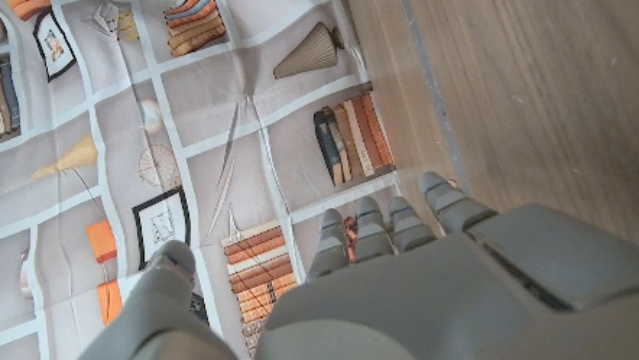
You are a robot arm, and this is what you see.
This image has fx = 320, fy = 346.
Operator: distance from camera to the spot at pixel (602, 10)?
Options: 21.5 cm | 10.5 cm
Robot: 10.5 cm
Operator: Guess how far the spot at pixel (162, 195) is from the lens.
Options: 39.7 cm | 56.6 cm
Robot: 56.6 cm
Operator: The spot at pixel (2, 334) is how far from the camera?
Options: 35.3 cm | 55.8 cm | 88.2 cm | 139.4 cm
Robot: 55.8 cm
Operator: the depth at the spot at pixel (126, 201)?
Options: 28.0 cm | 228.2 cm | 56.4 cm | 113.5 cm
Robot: 56.4 cm
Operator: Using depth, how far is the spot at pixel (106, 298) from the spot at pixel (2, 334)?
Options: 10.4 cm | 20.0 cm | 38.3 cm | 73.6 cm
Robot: 20.0 cm
